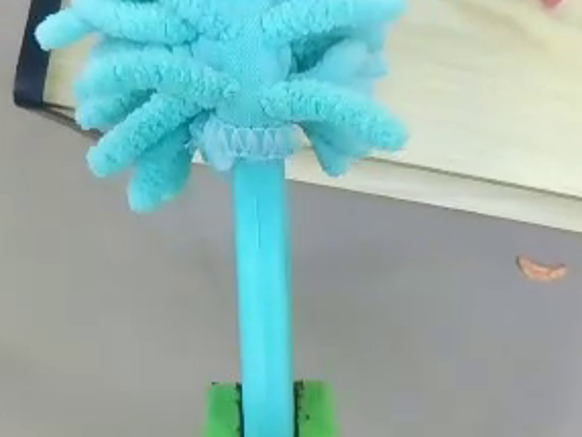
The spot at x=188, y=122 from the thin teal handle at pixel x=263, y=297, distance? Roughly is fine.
32 mm
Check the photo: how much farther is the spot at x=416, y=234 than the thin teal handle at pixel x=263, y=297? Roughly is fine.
477 mm
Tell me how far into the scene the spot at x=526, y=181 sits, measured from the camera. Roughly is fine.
258 mm
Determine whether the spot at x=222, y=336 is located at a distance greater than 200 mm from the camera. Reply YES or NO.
YES
